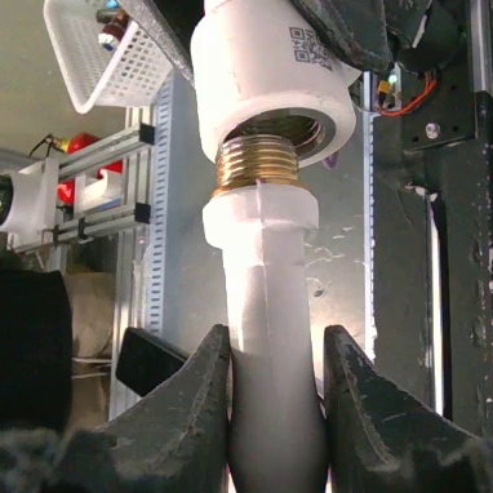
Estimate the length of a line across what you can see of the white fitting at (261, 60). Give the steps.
Real span ~ 3.5 cm
Edge pixels: (192, 59), (339, 62)
Apparent span = sqrt((339 - 192)**2 + (62 - 59)**2) = 147 px
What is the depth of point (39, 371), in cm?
96.3
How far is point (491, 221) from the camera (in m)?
0.479
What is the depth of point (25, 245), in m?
1.013
